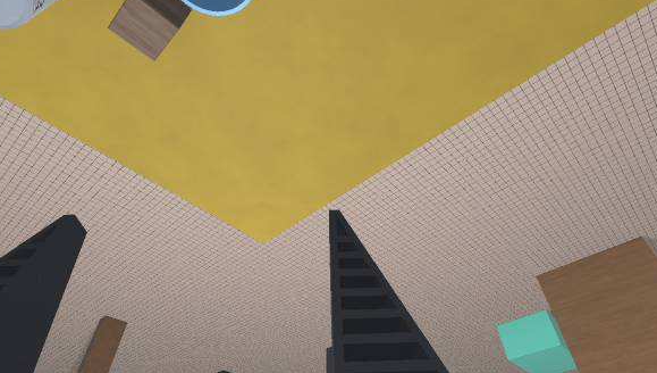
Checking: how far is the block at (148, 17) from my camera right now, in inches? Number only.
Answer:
13.8
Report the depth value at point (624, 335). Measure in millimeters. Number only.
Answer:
1674
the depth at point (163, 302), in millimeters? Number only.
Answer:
2244
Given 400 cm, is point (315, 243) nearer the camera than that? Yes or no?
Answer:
yes
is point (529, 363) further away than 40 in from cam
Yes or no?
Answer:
yes
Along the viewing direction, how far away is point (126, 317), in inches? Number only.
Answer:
93.4
